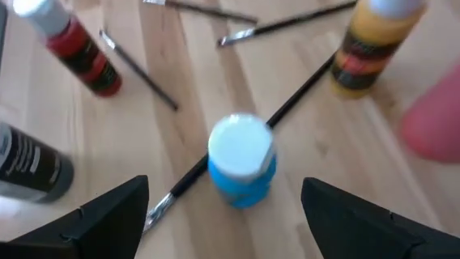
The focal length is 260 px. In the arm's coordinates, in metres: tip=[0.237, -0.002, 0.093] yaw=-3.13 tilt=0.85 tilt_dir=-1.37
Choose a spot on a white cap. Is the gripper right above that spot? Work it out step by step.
White cap: pixel (44, 12)
Spot straight below the gripper: (244, 231)
Offset right in the picture ≈ -0.113 m
Offset up in the picture ≈ 0.126 m
Picture right, in the arm's axes = (cos(yaw), sin(yaw)) = (cos(-3.13), sin(-3.13)) = (-1.000, -0.012)
Picture up, in the arm's axes = (-sin(yaw), cos(yaw)) = (0.012, -1.000)
Move = offset right × picture right + offset up × picture up = -0.113 × (-1.000, -0.012) + 0.126 × (0.012, -1.000) = (0.115, -0.125) m
Goal = tip + move = (0.237, -0.002) + (0.115, -0.125) = (0.352, -0.127) m
Length of the move = √(0.115² + (-0.125)²) = 0.170 m
Lined up (within 0.02 m)? 0.170 ≥ 0.02, so no
